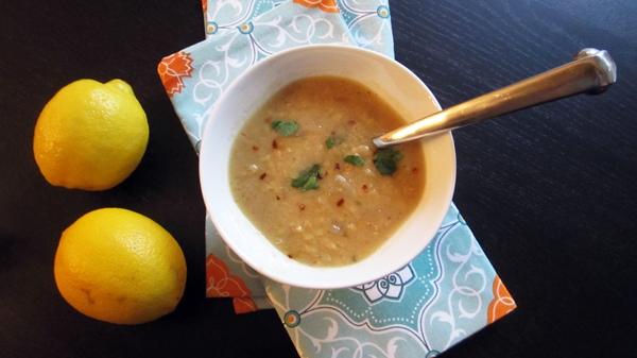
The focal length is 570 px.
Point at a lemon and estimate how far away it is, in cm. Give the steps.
Pixel: (119, 267)
Edge pixels: (57, 249), (184, 286)
Span in the image = √((184 − 57)² + (286 − 249)²) = 132 px
True span ≈ 8.2 cm
Distance from the camera = focal length × true span ÷ span in the image = 570 × 8.2 ÷ 132 = 35.4 cm
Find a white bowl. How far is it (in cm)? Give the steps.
Pixel: (257, 96)
Edge pixels: (204, 136), (452, 189)
Span in the image = √((452 − 204)² + (189 − 136)²) = 254 px
True span ≈ 15.9 cm
Distance from the camera = focal length × true span ÷ span in the image = 570 × 15.9 ÷ 254 = 35.7 cm
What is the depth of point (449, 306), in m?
0.383
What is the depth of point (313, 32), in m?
0.408
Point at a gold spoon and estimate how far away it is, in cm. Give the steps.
Pixel: (515, 98)
Edge pixels: (375, 142), (615, 66)
Span in the image = √((615 − 375)² + (142 − 66)²) = 252 px
True span ≈ 12.6 cm
Distance from the camera = focal length × true span ÷ span in the image = 570 × 12.6 ÷ 252 = 28.5 cm
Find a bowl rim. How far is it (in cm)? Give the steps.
Pixel: (315, 270)
Edge pixels: (290, 49), (332, 287)
Span in the image = √((332 − 290)² + (287 − 49)²) = 242 px
True span ≈ 14.3 cm
Distance from the camera = focal length × true span ÷ span in the image = 570 × 14.3 ÷ 242 = 33.7 cm
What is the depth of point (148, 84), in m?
0.421
